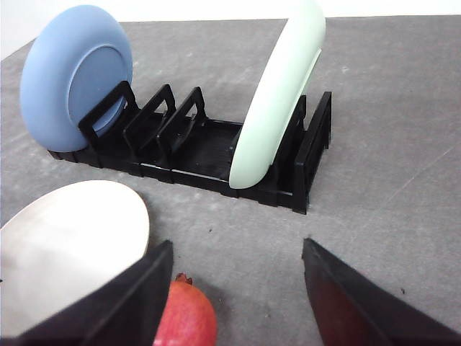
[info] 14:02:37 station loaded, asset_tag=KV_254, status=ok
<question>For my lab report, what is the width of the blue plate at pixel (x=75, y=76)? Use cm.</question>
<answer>11.0 cm</answer>
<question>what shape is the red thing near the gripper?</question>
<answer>roundish, with a small nub on top</answer>
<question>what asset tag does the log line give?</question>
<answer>the asset tag is KV_254.</answer>
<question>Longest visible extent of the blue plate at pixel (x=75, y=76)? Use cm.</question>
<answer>18.0 cm</answer>
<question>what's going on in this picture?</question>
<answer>a black rack holds a blue plate and a pale green plate on a grey surface, with a white plate and a red fruit-like object in front near the dark gripper fingers.</answer>
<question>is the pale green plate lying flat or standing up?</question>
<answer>standing up, leaning a bit</answer>
